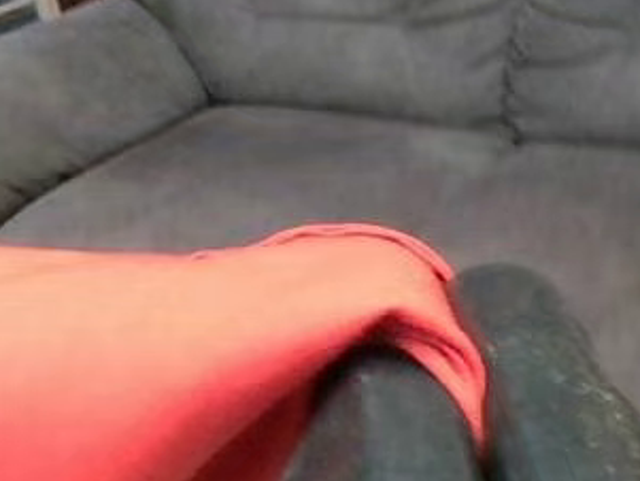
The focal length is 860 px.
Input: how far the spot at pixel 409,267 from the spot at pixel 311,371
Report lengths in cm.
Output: About 1.5 centimeters
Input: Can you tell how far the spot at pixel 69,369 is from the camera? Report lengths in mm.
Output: About 72 millimeters
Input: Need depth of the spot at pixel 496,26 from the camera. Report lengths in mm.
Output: About 1088 millimeters
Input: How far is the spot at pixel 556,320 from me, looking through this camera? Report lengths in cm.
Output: About 7.6 centimeters
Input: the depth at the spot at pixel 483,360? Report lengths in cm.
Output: About 7.1 centimeters
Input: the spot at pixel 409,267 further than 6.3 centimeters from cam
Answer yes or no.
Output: Yes
